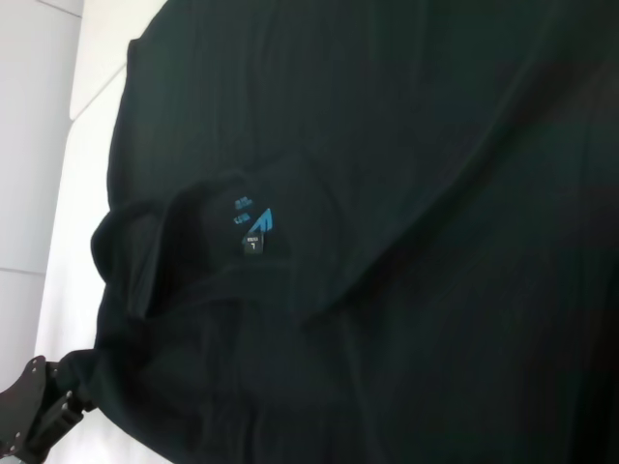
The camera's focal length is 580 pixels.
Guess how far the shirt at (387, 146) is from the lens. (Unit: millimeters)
The depth is 279 mm.
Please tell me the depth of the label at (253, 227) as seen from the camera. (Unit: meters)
About 0.364 m.
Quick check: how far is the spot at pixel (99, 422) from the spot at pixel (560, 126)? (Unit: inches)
Roughly 18.4 in in a straight line.
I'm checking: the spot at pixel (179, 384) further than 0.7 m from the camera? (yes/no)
no
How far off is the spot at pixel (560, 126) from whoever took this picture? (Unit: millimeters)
About 207 mm.
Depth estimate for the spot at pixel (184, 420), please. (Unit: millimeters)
387 mm, roughly.
